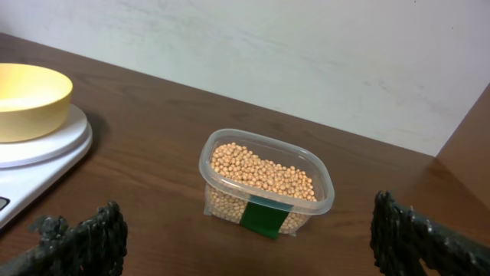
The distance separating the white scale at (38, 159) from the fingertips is 275 mm.
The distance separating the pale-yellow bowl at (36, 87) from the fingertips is 358 mm.
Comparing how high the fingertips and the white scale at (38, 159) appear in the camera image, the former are lower.
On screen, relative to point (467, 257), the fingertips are higher.
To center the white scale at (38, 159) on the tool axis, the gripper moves 219 mm to the left and 61 mm down.
